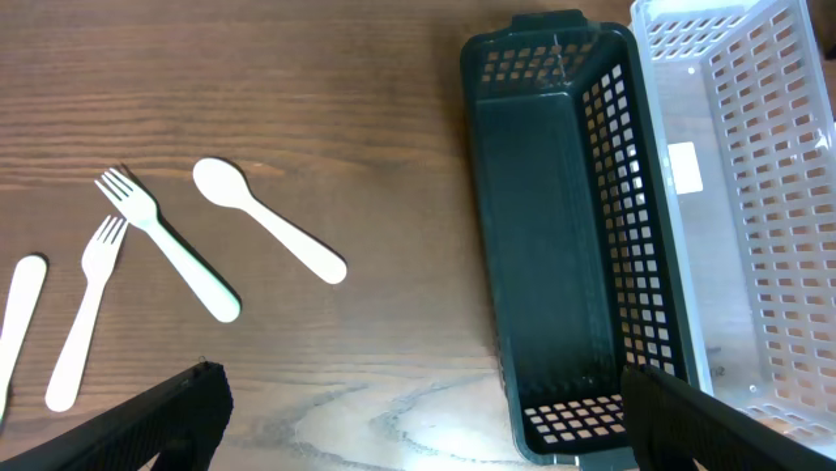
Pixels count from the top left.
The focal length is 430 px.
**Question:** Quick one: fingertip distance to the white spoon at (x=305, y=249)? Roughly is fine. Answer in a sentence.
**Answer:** The distance separating the white spoon at (x=305, y=249) from the fingertips is 0.28 m.

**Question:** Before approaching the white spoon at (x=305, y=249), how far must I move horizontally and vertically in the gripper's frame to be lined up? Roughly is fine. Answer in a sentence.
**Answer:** In the gripper frame, pointing the fingers straight at the white spoon at (x=305, y=249) calls for a shift of 0.10 m to the left and 0.10 m down.

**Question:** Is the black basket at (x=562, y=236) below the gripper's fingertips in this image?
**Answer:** No.

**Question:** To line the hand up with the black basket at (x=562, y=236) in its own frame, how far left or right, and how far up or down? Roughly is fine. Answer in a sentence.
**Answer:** To line the gripper up with the black basket at (x=562, y=236) in its own frame, it should move 0.12 m to the right and 0.09 m down.

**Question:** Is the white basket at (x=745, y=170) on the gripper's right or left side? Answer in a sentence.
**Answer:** In this image, the white basket at (x=745, y=170) sits on the gripper's right.

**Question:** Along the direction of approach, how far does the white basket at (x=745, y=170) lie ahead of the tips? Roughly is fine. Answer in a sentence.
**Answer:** Measured along the approach axis, the fingertips are short of the white basket at (x=745, y=170) by 0.28 m.

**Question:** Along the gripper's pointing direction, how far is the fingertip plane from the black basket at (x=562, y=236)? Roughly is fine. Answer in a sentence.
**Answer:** In the gripper's forward direction, the gap from the tips to the black basket at (x=562, y=236) measures 0.26 m.

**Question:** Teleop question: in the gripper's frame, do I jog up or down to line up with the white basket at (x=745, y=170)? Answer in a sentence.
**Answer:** In the gripper's frame, the vertical direction toward the white basket at (x=745, y=170) is down.

